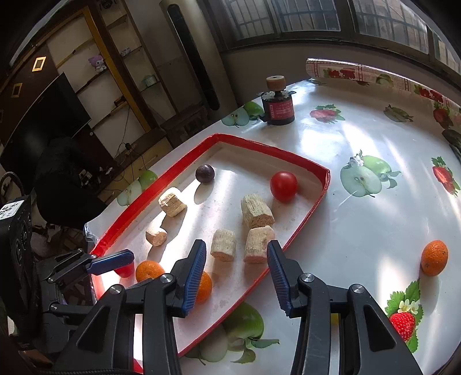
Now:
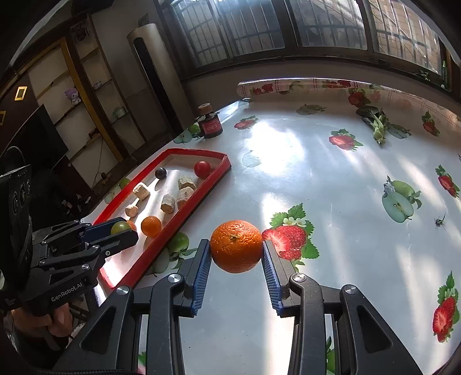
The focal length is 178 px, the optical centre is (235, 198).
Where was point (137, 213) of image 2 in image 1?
[165, 241]
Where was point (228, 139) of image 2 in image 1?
[306, 132]
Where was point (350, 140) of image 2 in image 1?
[449, 177]
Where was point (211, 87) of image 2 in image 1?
[254, 62]
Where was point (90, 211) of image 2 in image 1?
[110, 183]
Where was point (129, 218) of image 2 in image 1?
[151, 246]
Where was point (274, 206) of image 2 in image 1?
[394, 282]
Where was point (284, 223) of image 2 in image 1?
[399, 309]
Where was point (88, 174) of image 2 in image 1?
[111, 144]
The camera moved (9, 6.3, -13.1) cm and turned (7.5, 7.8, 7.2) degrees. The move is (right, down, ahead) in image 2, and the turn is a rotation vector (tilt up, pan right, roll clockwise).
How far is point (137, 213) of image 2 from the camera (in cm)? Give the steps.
Same point in image 1: (165, 241)
Lens distortion: too large to triangulate
Estimated depth ~ 32.0 cm
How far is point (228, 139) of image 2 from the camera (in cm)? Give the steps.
Same point in image 1: (306, 132)
Lens distortion: too large to triangulate
Estimated depth ~ 42.6 cm
